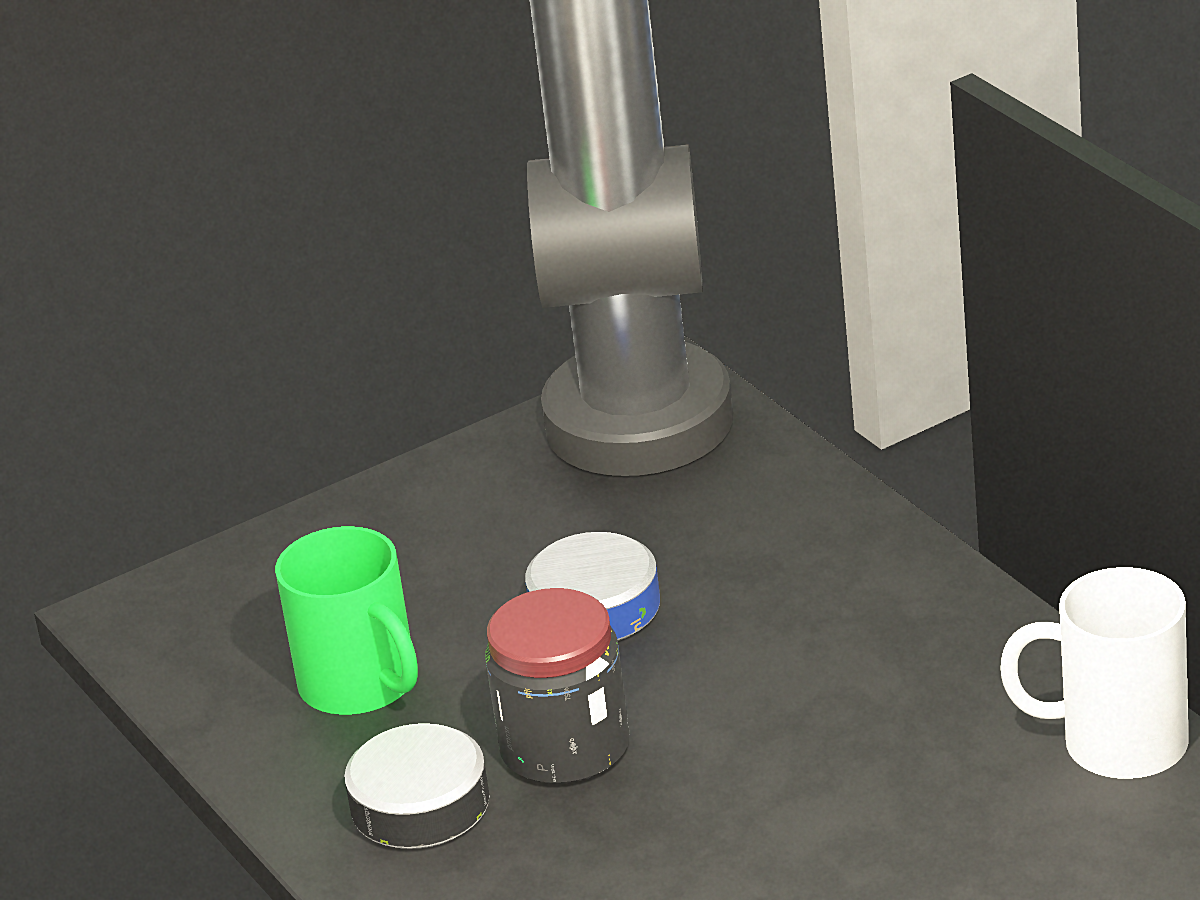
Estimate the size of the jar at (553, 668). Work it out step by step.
True size ≈ 11.9 cm
Opposite edges: (543, 589), (568, 782)
Size in the image = √((568 − 543)² + (782 − 589)²) = 195 px
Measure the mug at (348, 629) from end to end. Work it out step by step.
True size ≈ 11.8 cm
Opposite edges: (329, 528), (364, 711)
Size in the image = √((364 − 329)² + (711 − 528)²) = 186 px
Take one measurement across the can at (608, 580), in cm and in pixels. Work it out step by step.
True size ≈ 8.6 cm
Opposite edges: (546, 547), (658, 607)
Size in the image = √((658 − 546)² + (607 − 547)²) = 127 px
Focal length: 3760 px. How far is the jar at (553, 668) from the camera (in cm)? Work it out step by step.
Depth = focal length × true size / size in the image = 3760 × 11.9 / 195 = 229.5 cm
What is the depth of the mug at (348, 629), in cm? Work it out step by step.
Depth = focal length × true size / size in the image = 3760 × 11.8 / 186 = 238.5 cm
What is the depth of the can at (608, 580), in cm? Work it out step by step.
Depth = focal length × true size / size in the image = 3760 × 8.6 / 127 = 254.6 cm
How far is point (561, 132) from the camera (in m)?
2.462
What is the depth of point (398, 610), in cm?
236.4
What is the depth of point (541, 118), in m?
4.742
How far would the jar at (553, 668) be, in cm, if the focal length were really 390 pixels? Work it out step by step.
Depth = focal length × true size / size in the image = 390 × 11.9 / 195 = 23.8 cm
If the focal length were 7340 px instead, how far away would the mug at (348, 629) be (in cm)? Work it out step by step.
Depth = focal length × true size / size in the image = 7340 × 11.8 / 186 = 465.7 cm
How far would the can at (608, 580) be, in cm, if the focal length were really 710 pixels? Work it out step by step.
Depth = focal length × true size / size in the image = 710 × 8.6 / 127 = 48.1 cm
